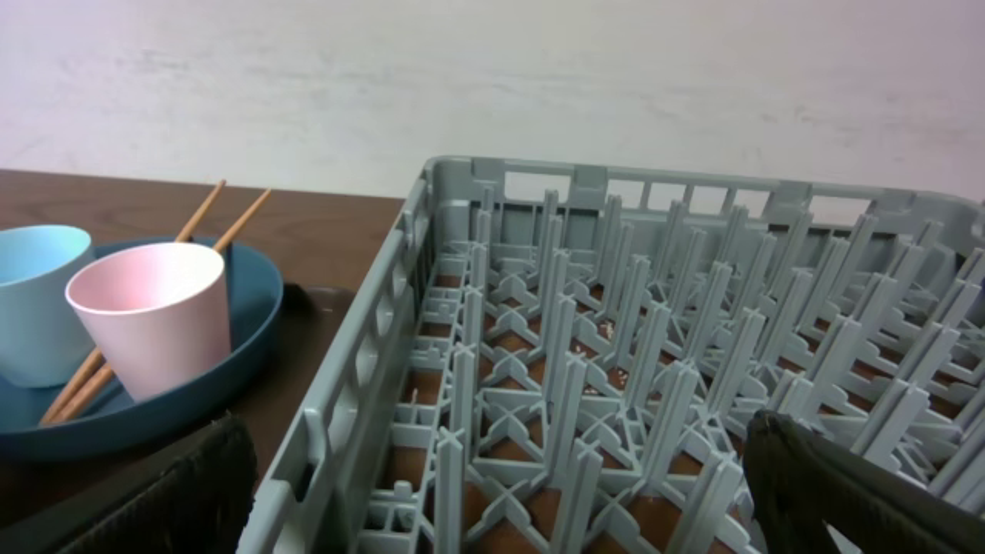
Would the pale pink cup at (145, 294) be in the half of this photo touching the neighbouring image if the neighbour went on the right? -> No.
Scanning this image left to right, as in English, would you reach the pale pink cup at (145, 294) after or before the centre? -> Before.
